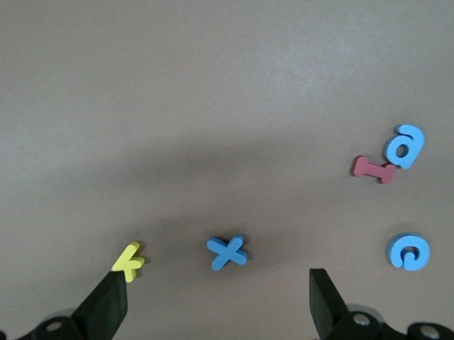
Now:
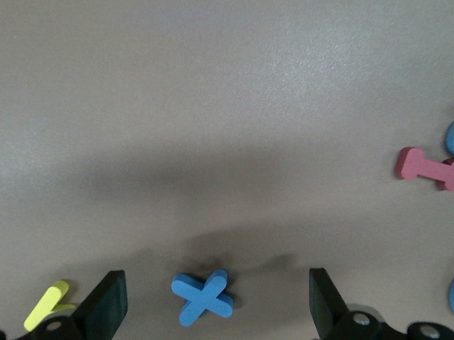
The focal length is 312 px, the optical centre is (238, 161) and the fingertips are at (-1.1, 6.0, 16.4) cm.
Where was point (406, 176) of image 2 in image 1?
[357, 174]
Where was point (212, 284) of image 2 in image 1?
[233, 243]
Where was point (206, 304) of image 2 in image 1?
[229, 256]
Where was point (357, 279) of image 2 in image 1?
[327, 241]
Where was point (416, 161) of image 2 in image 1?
[363, 165]
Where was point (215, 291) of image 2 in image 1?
[235, 247]
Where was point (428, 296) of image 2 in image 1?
[373, 251]
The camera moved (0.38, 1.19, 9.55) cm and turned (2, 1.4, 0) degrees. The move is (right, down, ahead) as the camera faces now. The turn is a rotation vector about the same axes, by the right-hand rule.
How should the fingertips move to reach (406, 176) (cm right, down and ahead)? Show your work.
In image 1: (357, 174)
Lens distortion: small
Without the rotation = (357, 174) rotated by (-2, -1.4, 0) degrees = (349, 185)
Disparity in x = 349 - 406 = -57 px
Pixels from centre = 349 - 238 = 111 px
Depth = (focal length · move right - pixels from centre · move ahead) / disparity = (312 · 0.38 - 111 · 9.55) / (-57) = (118.56 - 1060.05) / (-57) = -941.49 / (-57) = 16.5 cm
Right of the camera = (x - centre x) · depth / focal length = (406 - 238) · 16.5 / 312 = 8.9 cm
Down from the camera = (y - centre y) · depth / focal length = (176 - 161) · 16.5 / 312 = 0.8 cm
Offset = (right, down, depth) - fingertips = (8.9, 0.8, 16.5) - (-1.1, 6.0, 16.4) = (10.0, -5.2, 0.1) cm
If I closed now, would that point be between the fingertips? no
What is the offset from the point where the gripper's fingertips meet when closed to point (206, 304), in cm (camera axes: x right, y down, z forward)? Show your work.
In image 1: (229, 256)
Lens distortion: small
Without the rotation = (229, 256) rotated by (-2, -1.4, 0) degrees = (221, 268)
Disparity in y = 268 - 304 = -36 px
Pixels from centre = 268 - 161 = 107 px
Depth = (focal length · move down - pixels from centre · move ahead) / disparity = (312 · 1.19 - 107 · 9.55) / (-36) = (371.28 - 1021.85) / (-36) = -650.57 / (-36) = 18.1 cm
Right of the camera = (x - centre x) · depth / focal length = (206 - 238) · 18.1 / 312 = -1.9 cm
Down from the camera = (y - centre y) · depth / focal length = (304 - 161) · 18.1 / 312 = 8.3 cm
Offset = (right, down, depth) - fingertips = (-1.9, 8.3, 18.1) - (-1.1, 6.0, 16.4) = (-0.8, 2.3, 1.7) cm
If I closed now, would that point be between the fingertips? no
